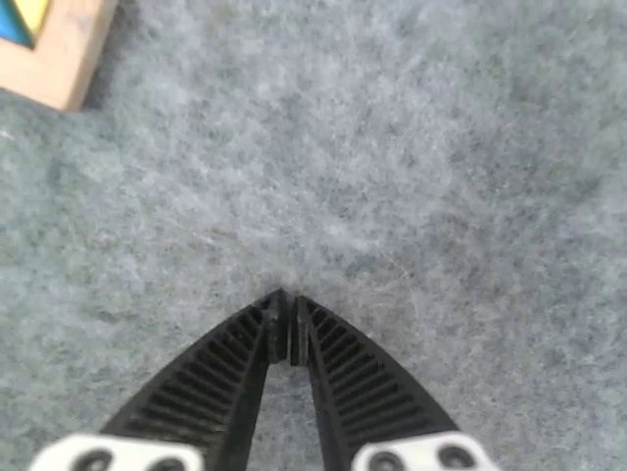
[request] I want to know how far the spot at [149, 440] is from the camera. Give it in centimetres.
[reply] 7 cm.
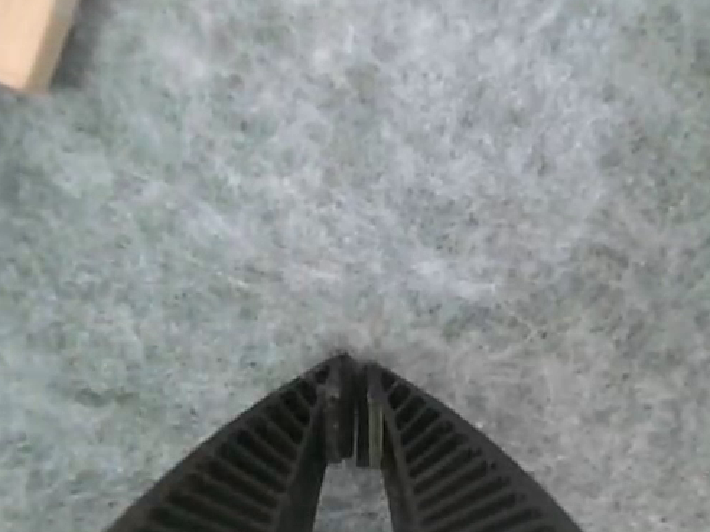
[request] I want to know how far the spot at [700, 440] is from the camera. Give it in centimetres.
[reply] 13 cm.
